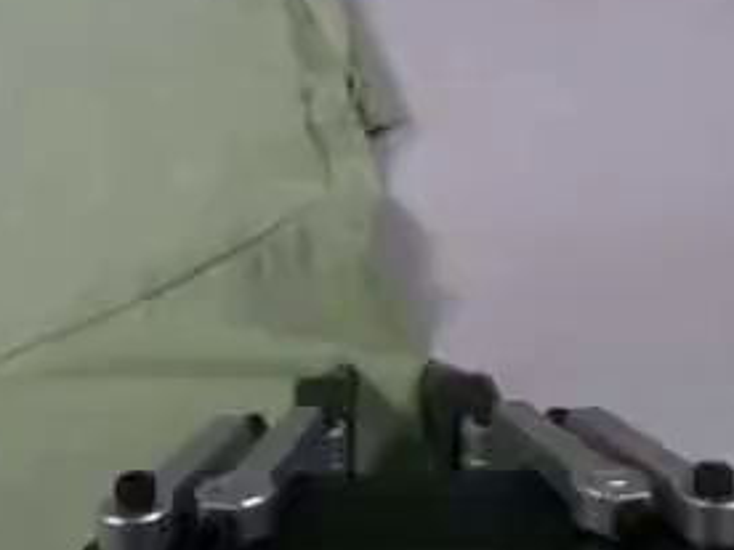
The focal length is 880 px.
Camera distance of the spot at pixel x=549, y=275? Report lengths in centimetres. A rough figure will do. Digits only.
28
How far away from the viewer does the spot at pixel x=405, y=197 sit? Report lengths in centimetres. A rough figure will do. Digits only.
32
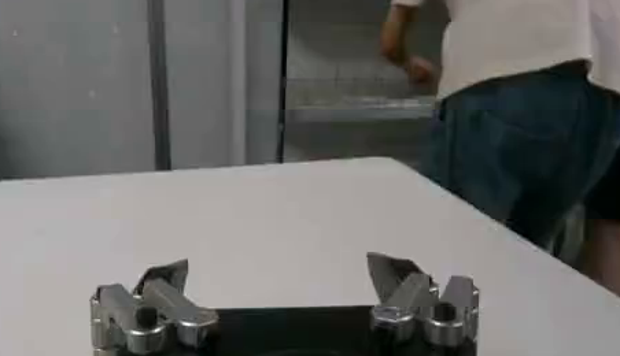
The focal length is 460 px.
Camera distance of the spot at pixel x=54, y=40? Report lengths in centimetres. A rough figure will do. Digits only.
156
How far away from the viewer does the spot at pixel x=360, y=244 sit? Report lengths in centimetres. A rough figure will do. Digits only.
45
